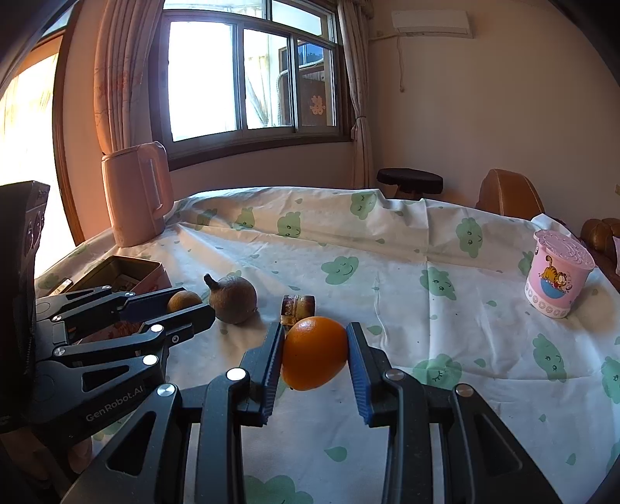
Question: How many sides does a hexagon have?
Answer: Six sides

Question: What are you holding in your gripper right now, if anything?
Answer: An orange

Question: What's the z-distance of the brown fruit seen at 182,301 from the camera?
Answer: approximately 14.4 cm

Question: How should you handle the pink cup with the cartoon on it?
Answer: Grip it gently and keep it upright

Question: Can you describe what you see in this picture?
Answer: A black gripper holds an orange over a table covered with a white cloth with green cartoon shapes, with a pink pitcher, a pink cup, some brown round fruit and a window around it.

